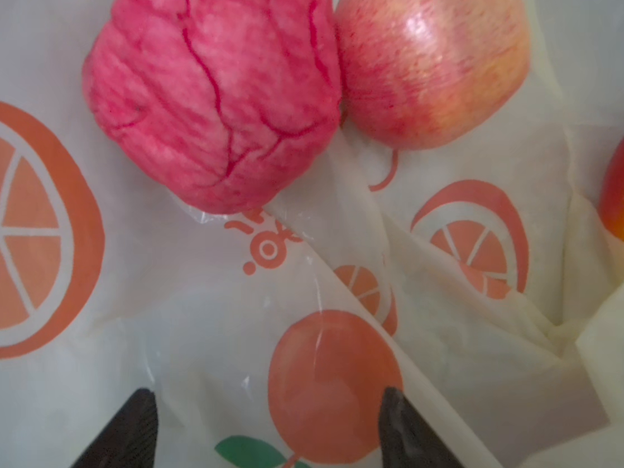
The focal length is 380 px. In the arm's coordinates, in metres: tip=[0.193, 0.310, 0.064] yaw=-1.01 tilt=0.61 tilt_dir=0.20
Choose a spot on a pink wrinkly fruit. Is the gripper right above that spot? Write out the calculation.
Pink wrinkly fruit: pixel (217, 79)
Going straight down, the gripper lands at: (231, 344)
Error right in the picture ≈ -0.014 m
Error up in the picture ≈ 0.075 m
Picture right, in the arm's axes = (cos(yaw), sin(yaw)) = (cos(-1.01), sin(-1.01)) = (0.532, -0.847)
Picture up, in the arm's axes = (-sin(yaw), cos(yaw)) = (0.847, 0.532)
Move = error right × picture right + error up × picture up = -0.014 × (0.532, -0.847) + 0.075 × (0.847, 0.532) = (0.056, 0.052) m
Target = tip + move = (0.193, 0.310) + (0.056, 0.052) = (0.249, 0.362) m
Length of the move = √(0.056² + 0.052²) = 0.076 m
Lined up (within 0.02 m)? 0.076 ≥ 0.02, so no
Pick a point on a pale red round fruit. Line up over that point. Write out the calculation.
Pale red round fruit: pixel (435, 45)
Going straight down, the gripper lands at: (231, 344)
Error right in the picture ≈ 0.052 m
Error up in the picture ≈ 0.092 m
Picture right, in the arm's axes = (cos(yaw), sin(yaw)) = (cos(-1.01), sin(-1.01)) = (0.532, -0.847)
Picture up, in the arm's axes = (-sin(yaw), cos(yaw)) = (0.847, 0.532)
Move = error right × picture right + error up × picture up = 0.052 × (0.532, -0.847) + 0.092 × (0.847, 0.532) = (0.106, 0.005) m
Target = tip + move = (0.193, 0.310) + (0.106, 0.005) = (0.299, 0.315) m
Length of the move = √(0.106² + 0.005²) = 0.106 m
Lined up before the move (within 0.02 m)? 0.106 ≥ 0.02, so no
